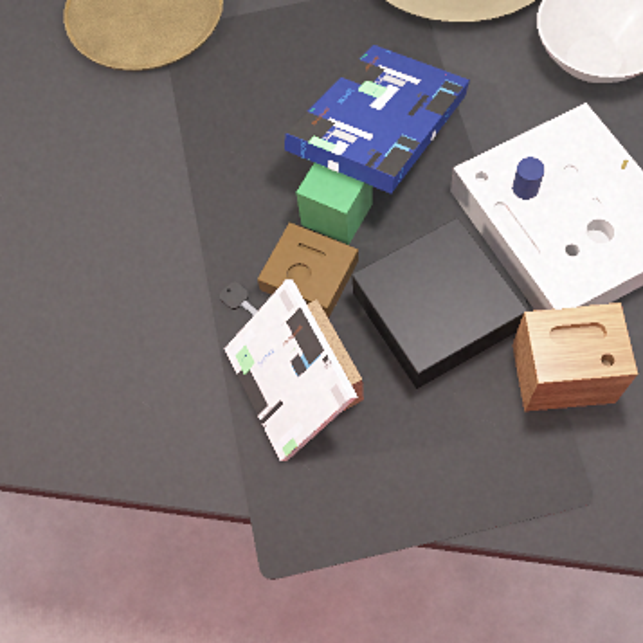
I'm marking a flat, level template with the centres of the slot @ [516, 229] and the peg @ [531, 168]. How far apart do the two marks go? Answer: 1.8 in
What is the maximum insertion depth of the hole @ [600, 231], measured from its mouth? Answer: 0.8 in
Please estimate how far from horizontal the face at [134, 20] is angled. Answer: 0°
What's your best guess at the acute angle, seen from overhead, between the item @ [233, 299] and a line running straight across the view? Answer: 44°
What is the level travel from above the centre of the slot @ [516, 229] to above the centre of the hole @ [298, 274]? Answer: 7.8 in
